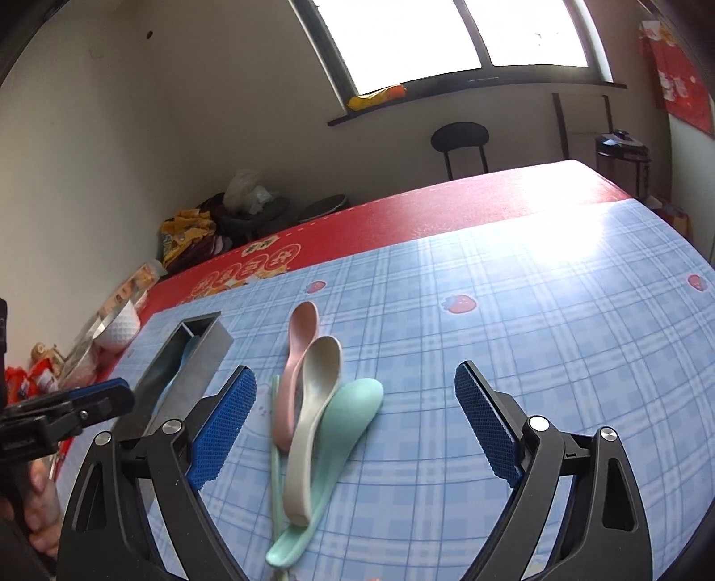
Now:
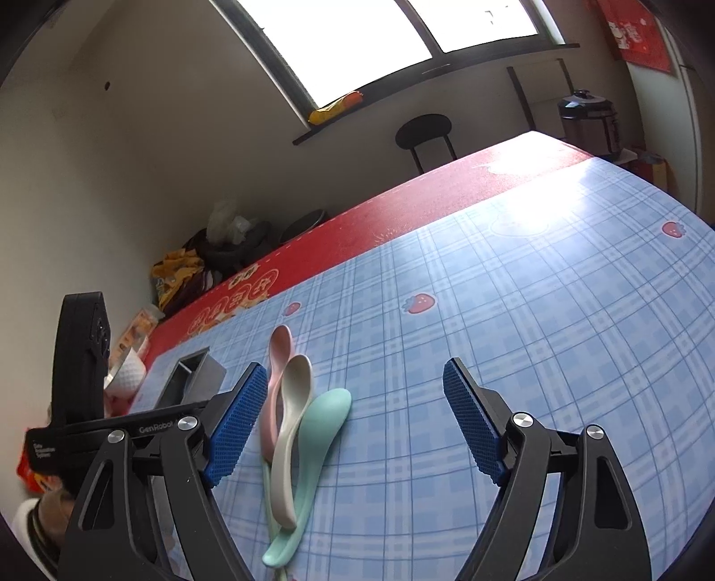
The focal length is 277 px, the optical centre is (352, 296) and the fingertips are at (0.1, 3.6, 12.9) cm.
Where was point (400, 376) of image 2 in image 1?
[437, 375]
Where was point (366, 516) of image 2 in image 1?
[391, 518]
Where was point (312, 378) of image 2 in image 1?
[341, 362]
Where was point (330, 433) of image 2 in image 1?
[358, 426]
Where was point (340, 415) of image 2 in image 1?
[370, 408]
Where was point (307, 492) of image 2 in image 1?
[326, 487]
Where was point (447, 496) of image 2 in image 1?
[481, 503]
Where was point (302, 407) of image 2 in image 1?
[328, 393]
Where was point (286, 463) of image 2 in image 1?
[307, 454]
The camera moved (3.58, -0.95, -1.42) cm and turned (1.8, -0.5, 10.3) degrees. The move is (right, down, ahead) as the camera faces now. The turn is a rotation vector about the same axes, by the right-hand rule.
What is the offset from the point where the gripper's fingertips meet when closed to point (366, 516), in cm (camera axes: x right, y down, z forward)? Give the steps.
In image 1: (391, 518)
Lens distortion: too large to triangulate
Depth: about 12.4 cm
Right of the camera: about 0.8 cm
Down from the camera: about 12.9 cm
From the fingertips = (right, down, depth) - fingertips = (0.8, 12.9, 12.4) - (0.1, 3.6, 12.9) = (0.7, 9.3, -0.5) cm
Is that point where the fingertips would close? no
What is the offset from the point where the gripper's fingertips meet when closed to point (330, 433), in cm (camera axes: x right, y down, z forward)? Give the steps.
In image 1: (358, 426)
Lens distortion: too large to triangulate
Depth: about 17.1 cm
Right of the camera: about -1.5 cm
Down from the camera: about 9.3 cm
From the fingertips = (right, down, depth) - fingertips = (-1.5, 9.3, 17.1) - (0.1, 3.6, 12.9) = (-1.6, 5.7, 4.2) cm
Is that point where the fingertips would close? no
